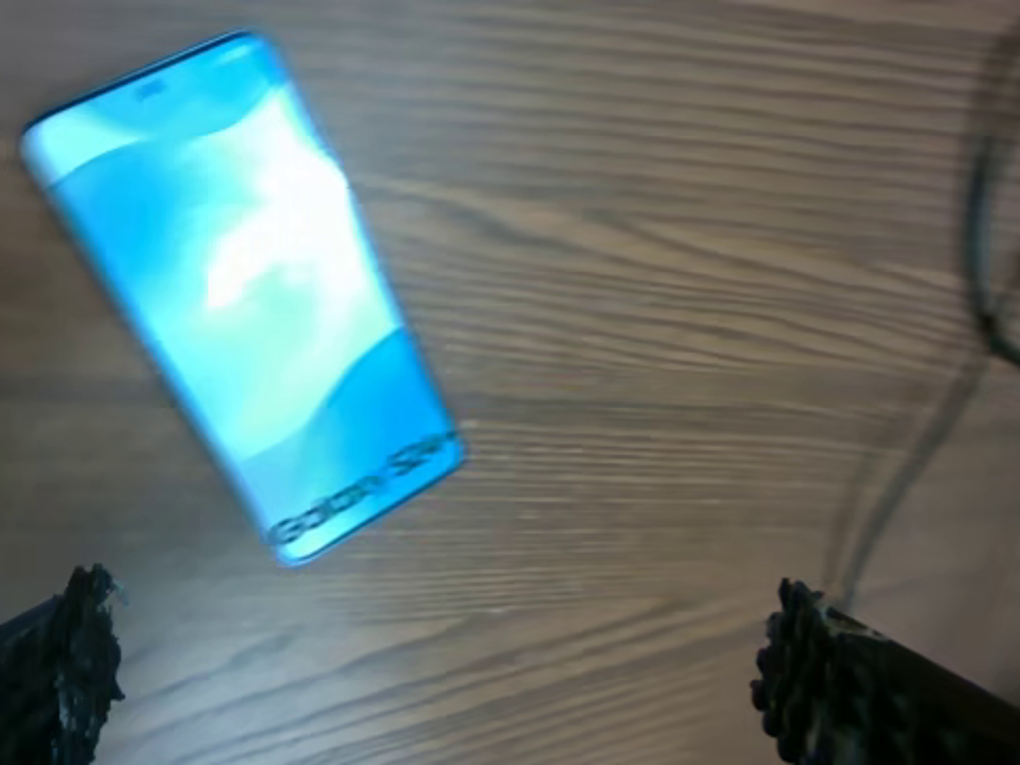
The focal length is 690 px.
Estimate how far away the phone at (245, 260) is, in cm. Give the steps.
Real span ≈ 15.5 cm
Endpoints: (131, 75), (396, 504)
Span in the image = sqrt((396 - 131)^2 + (504 - 75)^2) = 504 px
Depth = focal length * real span / span in the image = 690 * 15.5 / 504 = 21.2 cm
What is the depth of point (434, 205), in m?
0.24
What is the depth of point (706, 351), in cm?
29.5
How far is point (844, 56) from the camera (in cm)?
29.3
